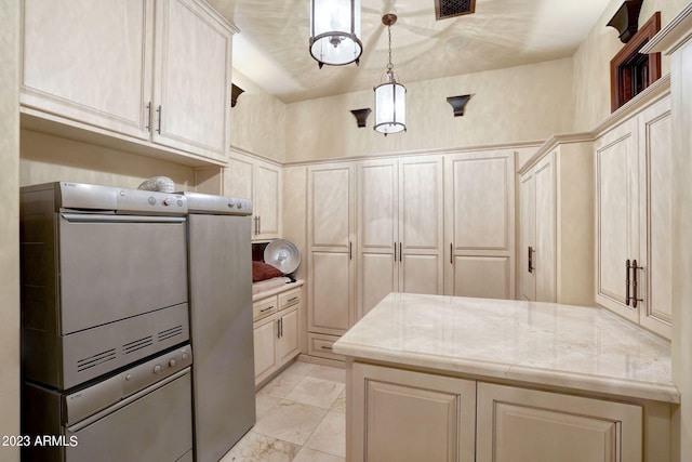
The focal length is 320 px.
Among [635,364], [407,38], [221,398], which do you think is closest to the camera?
[635,364]

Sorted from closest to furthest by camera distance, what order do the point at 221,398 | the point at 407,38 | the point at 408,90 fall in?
1. the point at 221,398
2. the point at 407,38
3. the point at 408,90

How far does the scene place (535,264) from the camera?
2266 millimetres

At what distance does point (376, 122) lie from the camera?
2.11 meters

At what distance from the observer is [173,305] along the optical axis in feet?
5.32

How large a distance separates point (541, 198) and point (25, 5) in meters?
2.77

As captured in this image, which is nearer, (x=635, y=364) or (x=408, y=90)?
(x=635, y=364)

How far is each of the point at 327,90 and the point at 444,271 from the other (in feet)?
7.40

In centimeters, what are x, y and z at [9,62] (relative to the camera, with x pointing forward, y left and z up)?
(107, 115, 57)

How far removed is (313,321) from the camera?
3.36m

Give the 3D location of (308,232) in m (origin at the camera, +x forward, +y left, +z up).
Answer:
(3.38, 0.40, -0.01)

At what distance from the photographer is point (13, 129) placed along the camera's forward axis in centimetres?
108

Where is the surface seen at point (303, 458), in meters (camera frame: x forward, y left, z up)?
(1.95, 0.26, -1.41)

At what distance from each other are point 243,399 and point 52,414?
1092 millimetres

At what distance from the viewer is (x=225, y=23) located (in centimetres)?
223

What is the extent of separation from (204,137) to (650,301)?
249 centimetres

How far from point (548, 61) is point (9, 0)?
11.6 ft

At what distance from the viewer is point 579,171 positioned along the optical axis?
172 centimetres

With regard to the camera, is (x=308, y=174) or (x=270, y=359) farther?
(x=308, y=174)

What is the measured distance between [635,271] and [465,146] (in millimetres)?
1886

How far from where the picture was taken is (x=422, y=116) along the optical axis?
325cm

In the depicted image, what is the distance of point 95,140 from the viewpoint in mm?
1700

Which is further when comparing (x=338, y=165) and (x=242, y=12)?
(x=338, y=165)
